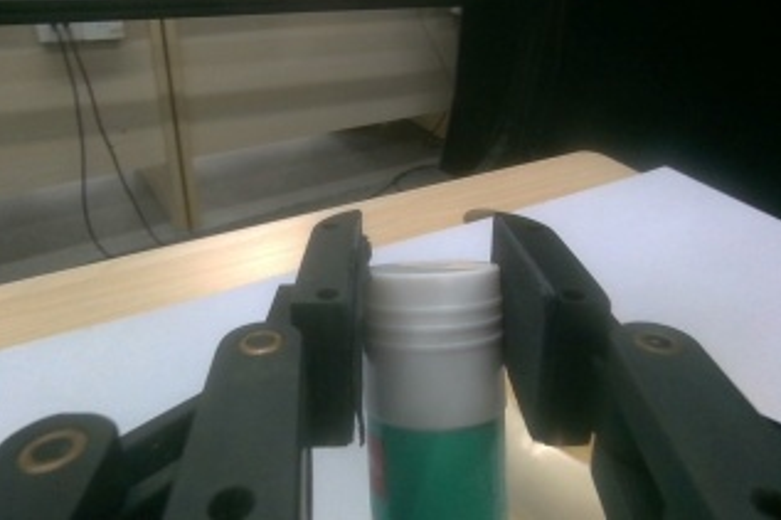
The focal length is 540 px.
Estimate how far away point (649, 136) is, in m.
1.130
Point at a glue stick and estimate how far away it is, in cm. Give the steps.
Location: (434, 398)
Edge pixels: (373, 390), (503, 390)
Apparent span = 503 - 373 = 130 px
True span ~ 2.2 cm
Depth = focal length * true span / apparent span = 540 * 2.2 / 130 = 9.1 cm
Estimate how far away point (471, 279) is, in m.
0.092
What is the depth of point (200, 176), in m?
1.847
